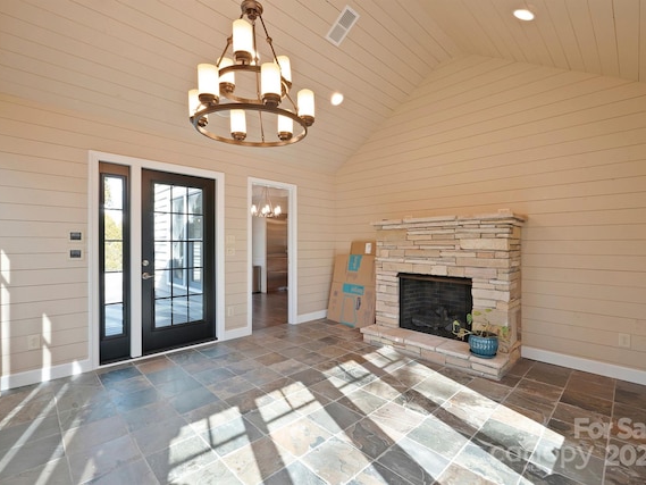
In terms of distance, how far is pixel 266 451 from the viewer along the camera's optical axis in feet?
6.68

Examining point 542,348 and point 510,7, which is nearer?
point 510,7

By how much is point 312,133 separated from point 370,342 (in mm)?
2952

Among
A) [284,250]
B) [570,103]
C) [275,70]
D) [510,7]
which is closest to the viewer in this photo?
[275,70]

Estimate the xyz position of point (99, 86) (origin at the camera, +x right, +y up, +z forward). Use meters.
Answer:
(-2.09, 1.46, 3.08)

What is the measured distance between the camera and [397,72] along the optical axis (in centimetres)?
416

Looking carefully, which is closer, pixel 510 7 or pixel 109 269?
pixel 510 7

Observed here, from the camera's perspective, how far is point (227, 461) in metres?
1.95

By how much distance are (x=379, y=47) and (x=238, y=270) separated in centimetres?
328

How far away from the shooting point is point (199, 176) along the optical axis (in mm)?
4148

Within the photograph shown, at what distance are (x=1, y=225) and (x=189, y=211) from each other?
1680 mm

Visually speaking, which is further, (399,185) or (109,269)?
(399,185)

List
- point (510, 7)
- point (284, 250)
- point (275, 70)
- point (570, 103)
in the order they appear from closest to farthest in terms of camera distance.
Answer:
point (275, 70)
point (510, 7)
point (570, 103)
point (284, 250)

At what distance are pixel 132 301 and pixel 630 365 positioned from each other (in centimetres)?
506

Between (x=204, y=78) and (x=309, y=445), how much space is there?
7.57ft

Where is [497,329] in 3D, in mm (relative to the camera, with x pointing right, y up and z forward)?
(1813, -905, 3333)

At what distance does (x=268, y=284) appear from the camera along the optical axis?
28.1 ft

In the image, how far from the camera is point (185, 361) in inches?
142

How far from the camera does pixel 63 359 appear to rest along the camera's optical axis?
10.5 ft

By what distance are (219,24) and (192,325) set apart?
332 centimetres

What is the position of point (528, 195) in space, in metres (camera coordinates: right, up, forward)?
(2.28, 0.52, 3.57)

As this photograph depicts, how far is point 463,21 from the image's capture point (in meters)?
3.28

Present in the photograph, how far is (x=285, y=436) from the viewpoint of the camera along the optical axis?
85.9 inches
